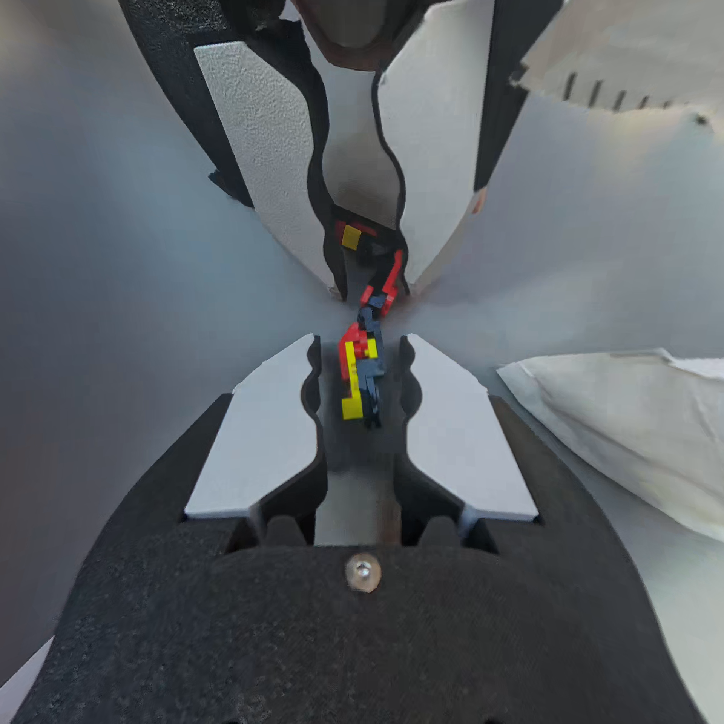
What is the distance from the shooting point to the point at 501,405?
0.293 ft

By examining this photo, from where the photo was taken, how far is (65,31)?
15.8 centimetres

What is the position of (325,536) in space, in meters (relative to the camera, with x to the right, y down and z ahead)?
(-0.017, 0.084, 0.146)

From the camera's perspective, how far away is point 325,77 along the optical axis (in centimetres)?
16.0

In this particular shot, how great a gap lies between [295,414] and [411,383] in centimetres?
3.9

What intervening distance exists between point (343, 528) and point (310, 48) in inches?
9.84

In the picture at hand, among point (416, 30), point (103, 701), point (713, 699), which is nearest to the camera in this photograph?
point (103, 701)

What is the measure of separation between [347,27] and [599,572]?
0.468ft

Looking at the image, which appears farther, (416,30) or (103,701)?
(416,30)

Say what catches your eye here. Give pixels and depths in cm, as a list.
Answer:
- crumpled white paper bag (627, 431): 9.7 cm

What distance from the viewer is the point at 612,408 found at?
9.8 centimetres

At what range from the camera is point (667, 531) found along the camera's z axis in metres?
0.15

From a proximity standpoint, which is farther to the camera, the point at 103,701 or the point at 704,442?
the point at 704,442

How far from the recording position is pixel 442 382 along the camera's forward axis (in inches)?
3.85

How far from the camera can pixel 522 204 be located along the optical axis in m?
0.16

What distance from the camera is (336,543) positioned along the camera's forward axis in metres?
0.15

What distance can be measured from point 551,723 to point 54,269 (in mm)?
228

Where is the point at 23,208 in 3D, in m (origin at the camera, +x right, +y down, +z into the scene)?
(-0.170, -0.077, 0.152)
